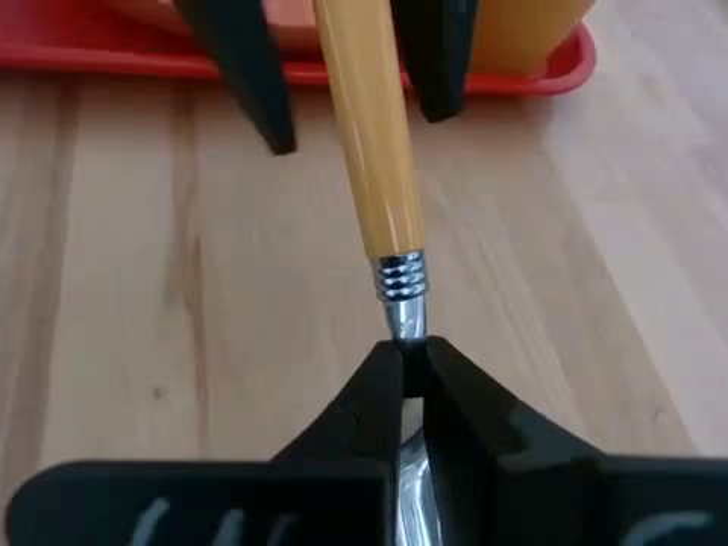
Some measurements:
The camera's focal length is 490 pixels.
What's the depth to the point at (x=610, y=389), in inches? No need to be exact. 8 in
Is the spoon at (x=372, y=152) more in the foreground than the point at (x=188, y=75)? Yes
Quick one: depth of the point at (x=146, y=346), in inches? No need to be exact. 6 in
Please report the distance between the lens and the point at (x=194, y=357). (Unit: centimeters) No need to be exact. 16 cm
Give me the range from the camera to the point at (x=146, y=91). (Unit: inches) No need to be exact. 9 in
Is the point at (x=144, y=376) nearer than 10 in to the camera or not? Yes
